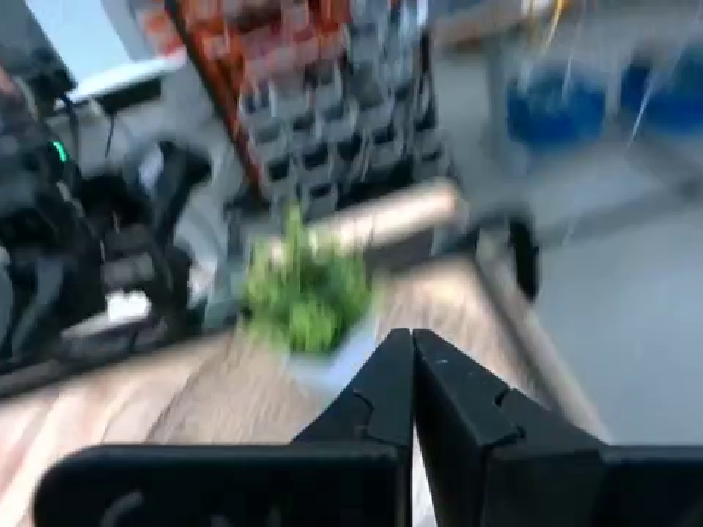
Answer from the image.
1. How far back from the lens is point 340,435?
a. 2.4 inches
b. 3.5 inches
a.
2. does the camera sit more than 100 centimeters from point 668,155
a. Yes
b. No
a.
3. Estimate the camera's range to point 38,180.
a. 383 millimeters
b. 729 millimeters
a.
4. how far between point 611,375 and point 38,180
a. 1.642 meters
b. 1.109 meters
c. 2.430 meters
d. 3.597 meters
a.
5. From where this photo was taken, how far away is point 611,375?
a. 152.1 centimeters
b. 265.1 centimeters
a.
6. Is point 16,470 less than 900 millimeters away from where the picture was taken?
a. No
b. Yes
b.
